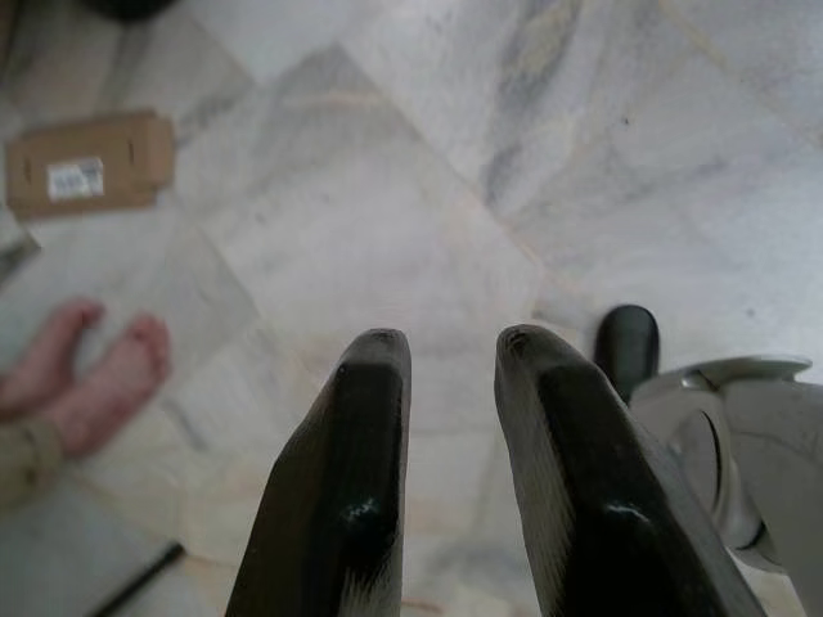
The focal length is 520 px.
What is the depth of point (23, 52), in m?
0.87
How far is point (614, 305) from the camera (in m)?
0.61
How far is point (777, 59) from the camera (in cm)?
60.6
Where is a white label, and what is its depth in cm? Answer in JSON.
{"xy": [90, 163], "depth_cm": 81.3}
